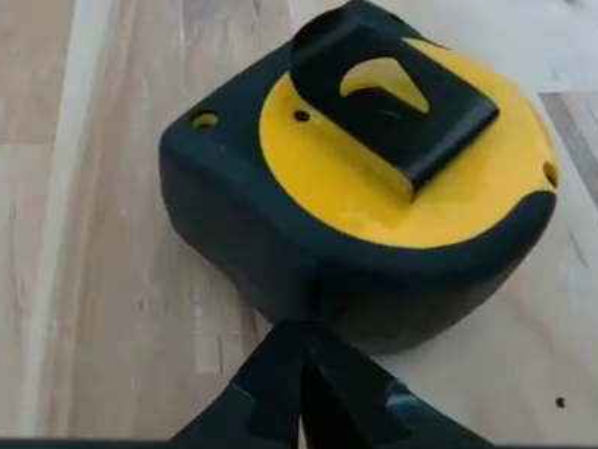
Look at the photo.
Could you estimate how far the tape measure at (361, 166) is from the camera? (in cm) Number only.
9.9

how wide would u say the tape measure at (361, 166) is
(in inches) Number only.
2.9

